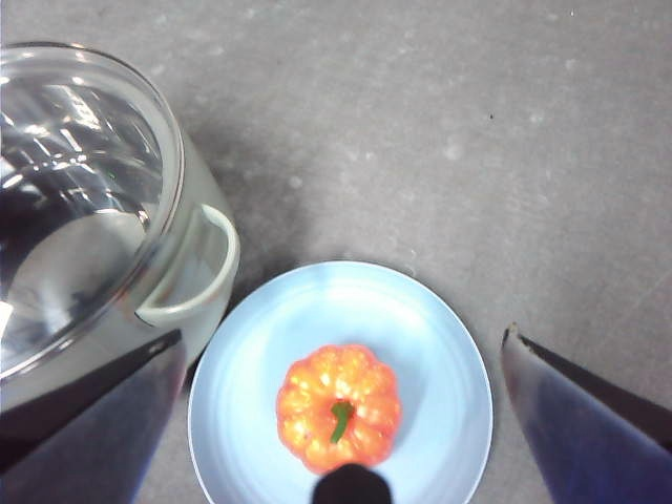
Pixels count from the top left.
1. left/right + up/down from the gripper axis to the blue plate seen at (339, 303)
Left by 3 millimetres and down by 99 millimetres
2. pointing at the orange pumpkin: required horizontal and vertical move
Left by 2 millimetres and down by 114 millimetres
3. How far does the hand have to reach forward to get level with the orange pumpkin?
Approximately 111 millimetres
